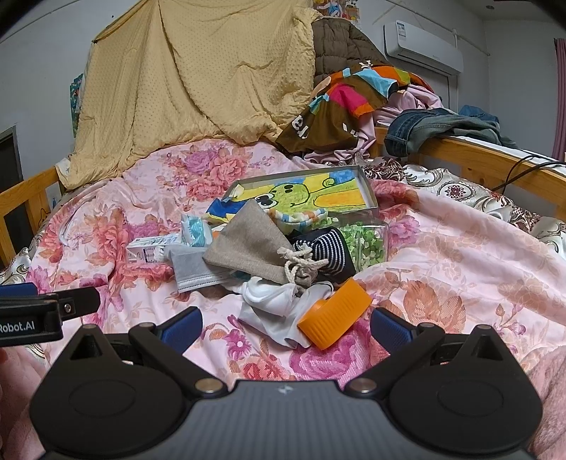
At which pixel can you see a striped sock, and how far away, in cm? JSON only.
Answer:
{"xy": [330, 249], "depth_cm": 34.7}

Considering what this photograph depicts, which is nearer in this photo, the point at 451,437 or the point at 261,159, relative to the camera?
the point at 451,437

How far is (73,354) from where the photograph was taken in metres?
0.056

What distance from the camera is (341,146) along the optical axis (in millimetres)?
792

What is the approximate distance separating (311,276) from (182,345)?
0.242 metres

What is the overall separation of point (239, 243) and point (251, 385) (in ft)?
0.994

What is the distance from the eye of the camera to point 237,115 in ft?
3.290

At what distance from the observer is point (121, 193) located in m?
0.669

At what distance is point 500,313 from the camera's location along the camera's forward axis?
24.6 cm

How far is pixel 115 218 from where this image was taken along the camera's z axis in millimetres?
491

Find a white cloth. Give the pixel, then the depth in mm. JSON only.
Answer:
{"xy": [272, 301], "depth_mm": 278}

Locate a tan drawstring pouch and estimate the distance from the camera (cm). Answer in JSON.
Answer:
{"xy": [253, 243], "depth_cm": 35.0}

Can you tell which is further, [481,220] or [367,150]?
[367,150]

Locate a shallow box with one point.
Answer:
(368, 189)

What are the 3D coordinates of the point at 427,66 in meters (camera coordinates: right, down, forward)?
(1.114, -1.418, 1.488)

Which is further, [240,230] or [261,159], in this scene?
[261,159]

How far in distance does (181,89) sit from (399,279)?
1.204m

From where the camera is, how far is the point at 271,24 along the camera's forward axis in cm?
102.1

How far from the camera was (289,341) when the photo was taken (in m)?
0.275

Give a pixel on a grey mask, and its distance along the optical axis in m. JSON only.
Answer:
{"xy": [192, 270], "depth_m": 0.313}

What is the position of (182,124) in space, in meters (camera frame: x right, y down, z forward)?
(-0.427, -0.498, 0.931)

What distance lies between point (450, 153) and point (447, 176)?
9.9cm

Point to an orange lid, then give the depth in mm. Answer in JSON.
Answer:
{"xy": [334, 312], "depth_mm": 278}
